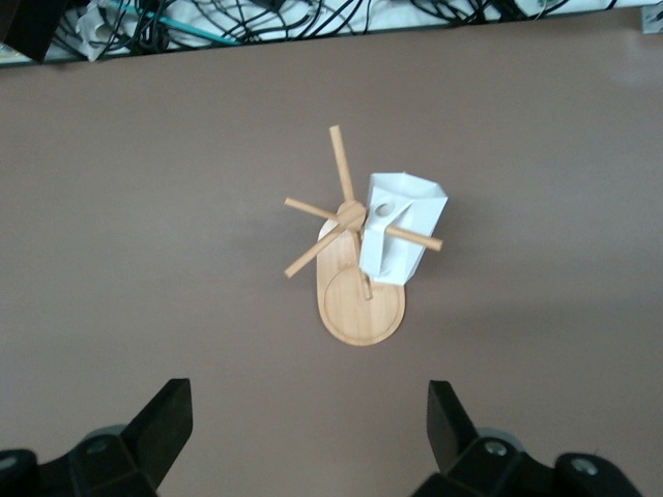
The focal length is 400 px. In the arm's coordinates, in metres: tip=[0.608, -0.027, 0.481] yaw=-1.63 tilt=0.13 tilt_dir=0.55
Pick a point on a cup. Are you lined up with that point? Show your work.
Cup: at (413, 207)
Spot straight below the gripper: (351, 297)
Offset right in the image ≈ 0.071 m
Offset up in the image ≈ 0.108 m
Image right, in the arm's axes = (cos(yaw), sin(yaw)) = (cos(-1.63), sin(-1.63)) = (-0.059, -0.998)
Image up, in the arm's axes = (-sin(yaw), cos(yaw)) = (0.998, -0.059)
Move = offset right × image right + offset up × image up = 0.071 × (-0.059, -0.998) + 0.108 × (0.998, -0.059) = (0.104, -0.077) m
Target = tip + move = (0.608, -0.027) + (0.104, -0.077) = (0.712, -0.104) m
Distance to move = √(0.104² + (-0.077)²) = 0.129 m
Lined up (within 0.02 m)? 0.129 ≥ 0.02, so no
